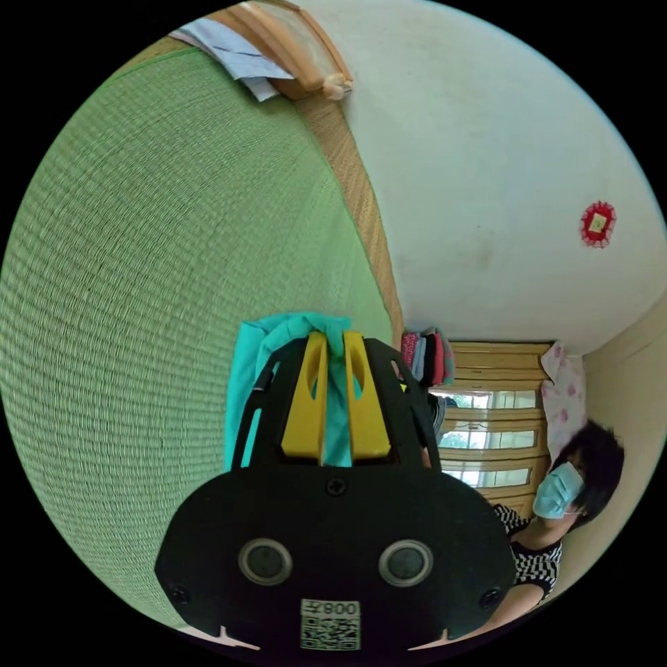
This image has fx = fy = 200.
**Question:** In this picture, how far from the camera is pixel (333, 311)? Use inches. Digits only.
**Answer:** 13.5

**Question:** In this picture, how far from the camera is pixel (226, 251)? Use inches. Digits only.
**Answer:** 5.6

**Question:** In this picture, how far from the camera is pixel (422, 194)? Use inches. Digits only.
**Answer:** 20.7

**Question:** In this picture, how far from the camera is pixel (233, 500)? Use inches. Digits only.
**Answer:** 1.6

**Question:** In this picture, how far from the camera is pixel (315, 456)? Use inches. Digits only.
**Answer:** 2.4

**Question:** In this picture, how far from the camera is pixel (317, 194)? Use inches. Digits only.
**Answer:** 10.5

